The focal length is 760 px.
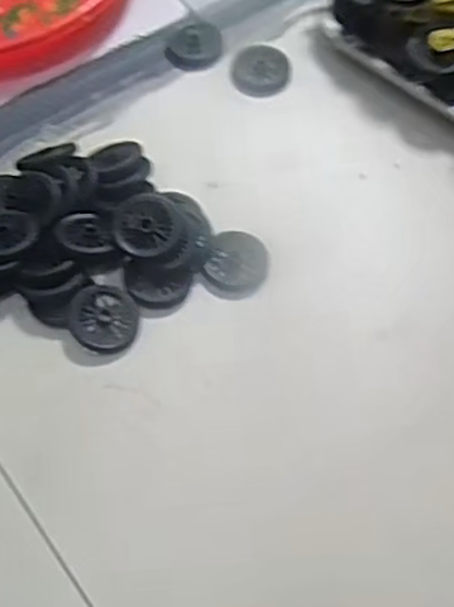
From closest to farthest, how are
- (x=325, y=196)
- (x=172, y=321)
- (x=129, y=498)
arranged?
1. (x=129, y=498)
2. (x=172, y=321)
3. (x=325, y=196)

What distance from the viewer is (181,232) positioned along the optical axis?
42.6 cm

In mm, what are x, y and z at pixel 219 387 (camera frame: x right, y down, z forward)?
(-4, 45, 394)

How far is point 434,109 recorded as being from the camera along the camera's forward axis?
50.2 cm

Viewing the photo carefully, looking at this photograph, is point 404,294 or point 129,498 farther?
point 404,294

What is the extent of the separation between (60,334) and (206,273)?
0.291 feet

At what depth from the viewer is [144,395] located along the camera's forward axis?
394 mm

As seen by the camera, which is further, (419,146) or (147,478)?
(419,146)

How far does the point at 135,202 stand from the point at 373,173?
0.15 meters

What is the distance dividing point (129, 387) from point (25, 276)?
0.274 feet

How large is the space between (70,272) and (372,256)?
17.4 cm

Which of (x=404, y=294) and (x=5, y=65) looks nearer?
(x=404, y=294)

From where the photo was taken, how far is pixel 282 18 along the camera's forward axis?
55.0 centimetres

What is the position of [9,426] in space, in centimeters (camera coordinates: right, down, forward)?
(-11.1, 6.4, 38.1)

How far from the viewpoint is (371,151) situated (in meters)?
0.49

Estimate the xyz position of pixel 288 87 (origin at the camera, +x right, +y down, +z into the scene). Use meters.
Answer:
(0.040, -0.139, 0.515)

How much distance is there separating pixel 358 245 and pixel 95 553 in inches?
9.05

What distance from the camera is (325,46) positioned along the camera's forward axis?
0.52m

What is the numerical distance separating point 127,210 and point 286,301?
10.2 cm

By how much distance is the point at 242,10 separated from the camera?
558mm

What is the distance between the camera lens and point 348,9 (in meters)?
0.52

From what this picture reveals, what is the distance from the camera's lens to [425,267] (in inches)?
17.51

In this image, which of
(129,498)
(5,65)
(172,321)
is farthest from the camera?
(5,65)
